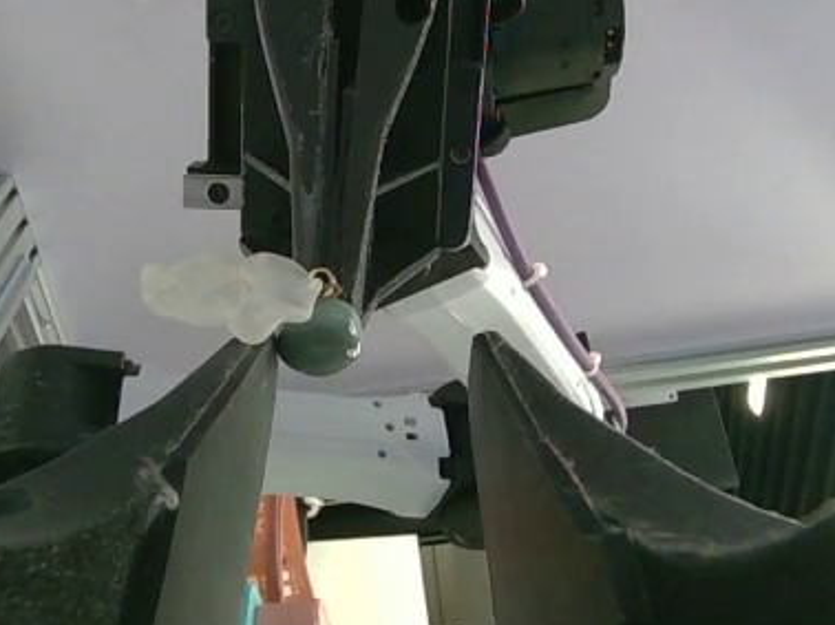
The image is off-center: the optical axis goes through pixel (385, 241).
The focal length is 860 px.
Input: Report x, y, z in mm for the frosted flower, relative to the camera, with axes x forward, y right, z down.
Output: (139, -26, 8)
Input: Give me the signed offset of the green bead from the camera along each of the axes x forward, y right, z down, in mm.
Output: (146, -10, 17)
